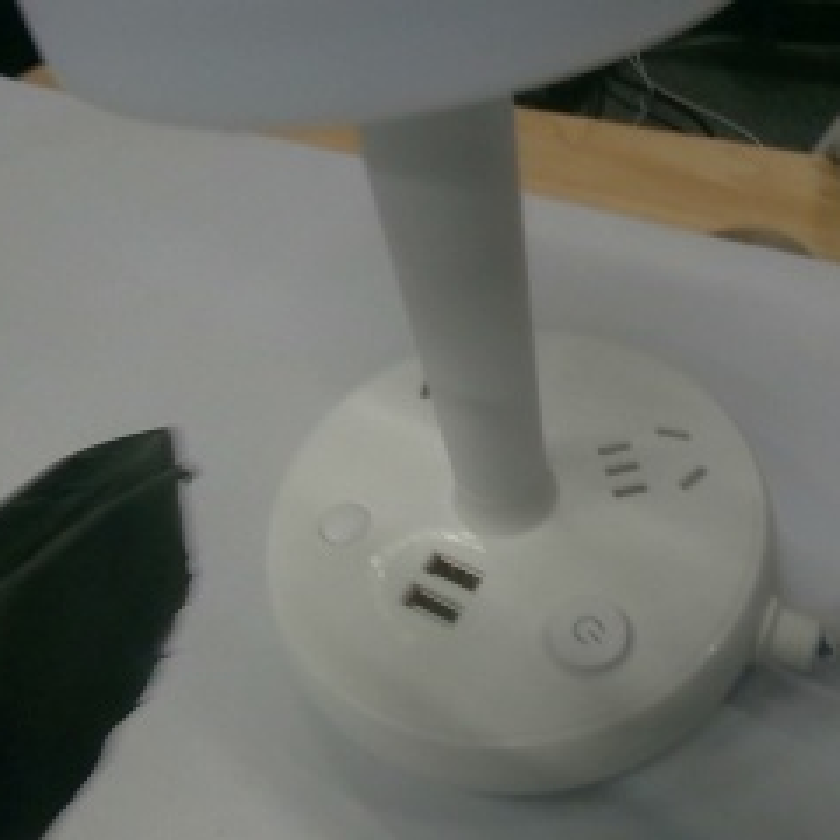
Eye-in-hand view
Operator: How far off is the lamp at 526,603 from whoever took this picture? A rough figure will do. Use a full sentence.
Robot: Seen from the camera, the lamp at 526,603 lies at a depth of 16 cm.
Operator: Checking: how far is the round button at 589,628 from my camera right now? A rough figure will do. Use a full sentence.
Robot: The round button at 589,628 has a depth from the camera of 15 cm.
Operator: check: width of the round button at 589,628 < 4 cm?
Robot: yes
